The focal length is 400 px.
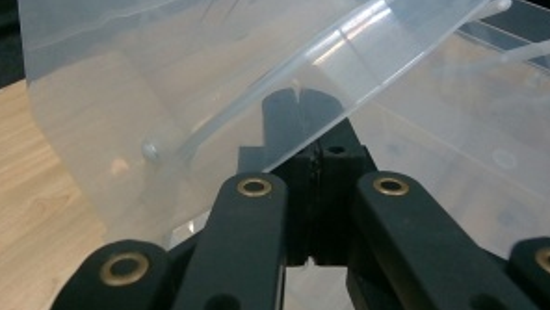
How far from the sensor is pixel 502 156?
40.4 cm

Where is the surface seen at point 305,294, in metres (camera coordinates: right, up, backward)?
(0.022, -0.102, -0.303)

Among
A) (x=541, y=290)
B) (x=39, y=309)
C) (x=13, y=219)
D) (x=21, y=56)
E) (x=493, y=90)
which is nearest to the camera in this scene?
(x=541, y=290)

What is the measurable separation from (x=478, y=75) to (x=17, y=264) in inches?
19.53

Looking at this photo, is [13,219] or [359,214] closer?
[359,214]

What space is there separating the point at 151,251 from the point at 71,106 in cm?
19.9

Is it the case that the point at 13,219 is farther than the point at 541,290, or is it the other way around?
the point at 13,219

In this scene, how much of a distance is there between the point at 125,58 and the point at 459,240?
5.91 inches

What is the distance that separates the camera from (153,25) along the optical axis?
14.7 centimetres

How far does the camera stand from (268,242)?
0.064 m

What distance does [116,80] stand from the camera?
0.180 meters

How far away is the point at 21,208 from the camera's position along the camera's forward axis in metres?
0.340

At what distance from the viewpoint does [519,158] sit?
1.322 feet

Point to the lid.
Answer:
(246, 26)

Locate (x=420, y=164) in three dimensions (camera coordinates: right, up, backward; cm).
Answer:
(13.8, -0.8, -38.6)

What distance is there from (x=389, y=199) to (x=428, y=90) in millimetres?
408

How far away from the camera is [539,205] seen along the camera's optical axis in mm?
371

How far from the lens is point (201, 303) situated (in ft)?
0.173
